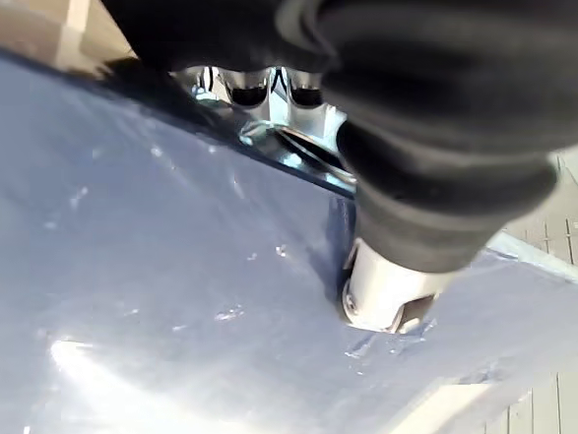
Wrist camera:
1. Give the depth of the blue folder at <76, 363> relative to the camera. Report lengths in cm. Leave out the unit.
9.0
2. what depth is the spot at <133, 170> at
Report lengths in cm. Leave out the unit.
7.1
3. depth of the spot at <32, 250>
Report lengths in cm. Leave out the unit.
7.2
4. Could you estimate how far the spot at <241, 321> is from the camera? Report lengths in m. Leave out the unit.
0.098
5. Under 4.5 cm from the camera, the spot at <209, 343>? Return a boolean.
false
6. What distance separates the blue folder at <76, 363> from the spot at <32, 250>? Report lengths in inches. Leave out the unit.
1.6
